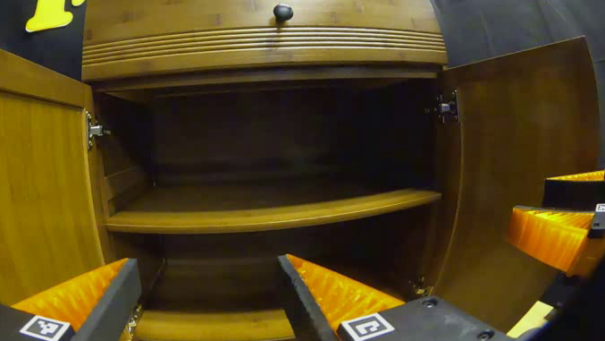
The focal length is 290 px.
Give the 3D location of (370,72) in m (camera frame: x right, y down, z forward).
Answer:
(0.107, -0.154, 0.390)

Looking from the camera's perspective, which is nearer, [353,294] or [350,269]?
[353,294]

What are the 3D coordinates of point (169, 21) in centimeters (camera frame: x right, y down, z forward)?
(-16.4, -22.3, 29.7)

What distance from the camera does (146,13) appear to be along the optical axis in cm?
28.6

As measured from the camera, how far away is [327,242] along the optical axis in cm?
81.9

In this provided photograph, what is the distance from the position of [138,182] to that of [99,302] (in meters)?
0.465

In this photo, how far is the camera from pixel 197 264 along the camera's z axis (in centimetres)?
71.8

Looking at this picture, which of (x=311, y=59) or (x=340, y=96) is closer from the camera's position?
(x=311, y=59)

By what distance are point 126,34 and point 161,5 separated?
0.068 meters

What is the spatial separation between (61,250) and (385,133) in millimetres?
618

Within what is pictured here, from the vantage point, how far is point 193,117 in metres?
0.627

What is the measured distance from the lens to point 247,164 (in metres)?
0.684

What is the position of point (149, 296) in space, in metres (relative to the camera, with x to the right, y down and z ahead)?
(-0.309, 0.343, 0.527)

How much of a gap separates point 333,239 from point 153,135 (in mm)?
593

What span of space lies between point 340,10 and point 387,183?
0.366 meters

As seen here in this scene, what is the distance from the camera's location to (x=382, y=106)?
2.012 feet

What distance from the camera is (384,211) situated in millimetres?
431

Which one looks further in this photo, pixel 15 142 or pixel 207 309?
pixel 207 309

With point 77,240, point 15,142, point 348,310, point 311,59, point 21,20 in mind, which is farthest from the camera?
point 21,20

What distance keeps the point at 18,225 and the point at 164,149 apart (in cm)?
51.3

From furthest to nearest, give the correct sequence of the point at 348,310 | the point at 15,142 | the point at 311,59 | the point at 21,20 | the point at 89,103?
1. the point at 21,20
2. the point at 311,59
3. the point at 89,103
4. the point at 15,142
5. the point at 348,310

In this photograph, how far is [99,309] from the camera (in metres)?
0.082

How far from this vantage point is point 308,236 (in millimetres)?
798
